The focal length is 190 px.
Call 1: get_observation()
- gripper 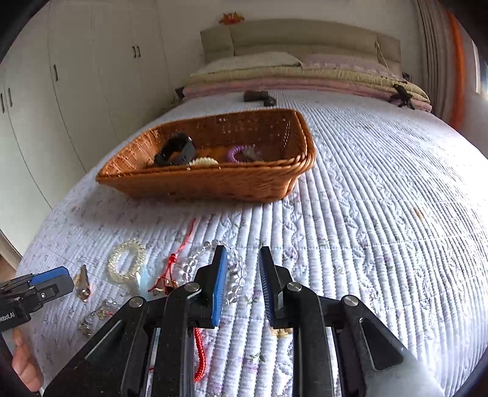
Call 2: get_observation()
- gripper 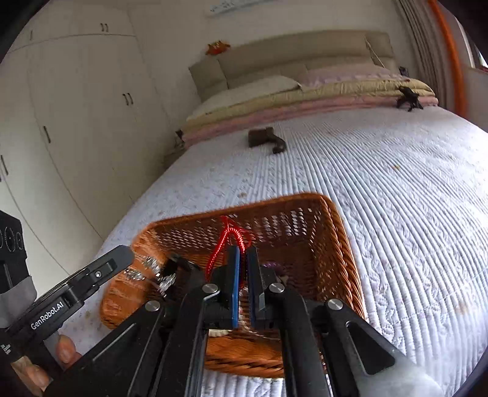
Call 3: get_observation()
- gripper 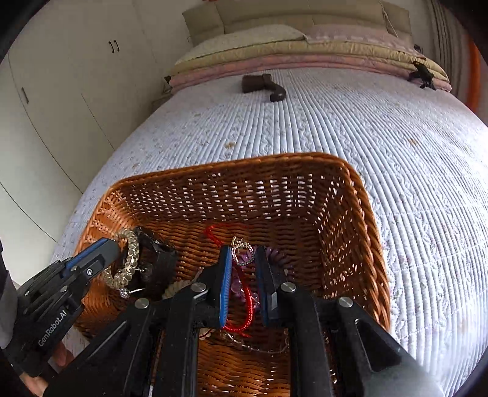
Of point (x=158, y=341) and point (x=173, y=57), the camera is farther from point (x=173, y=57).
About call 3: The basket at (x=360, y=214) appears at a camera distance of 10.6 cm.
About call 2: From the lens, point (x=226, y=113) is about 98.1 cm away.
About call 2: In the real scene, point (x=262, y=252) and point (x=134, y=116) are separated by 169.6 cm, point to point.
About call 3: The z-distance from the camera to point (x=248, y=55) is 70.9 cm.
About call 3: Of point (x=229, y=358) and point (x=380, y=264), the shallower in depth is point (x=380, y=264).
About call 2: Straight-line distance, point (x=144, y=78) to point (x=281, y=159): 186.4 cm.
